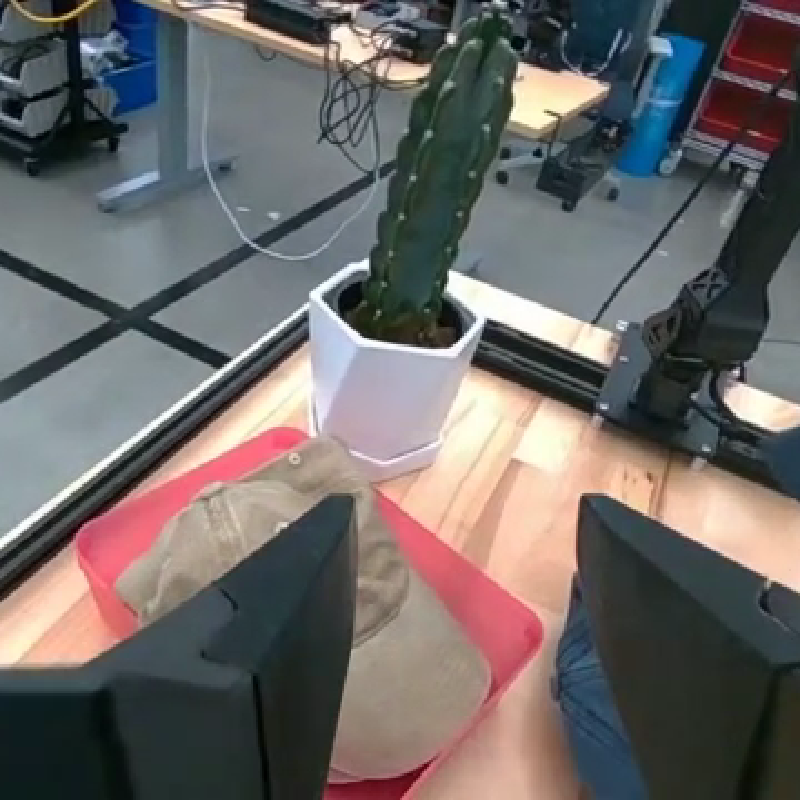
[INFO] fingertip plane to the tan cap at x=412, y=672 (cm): 24.8
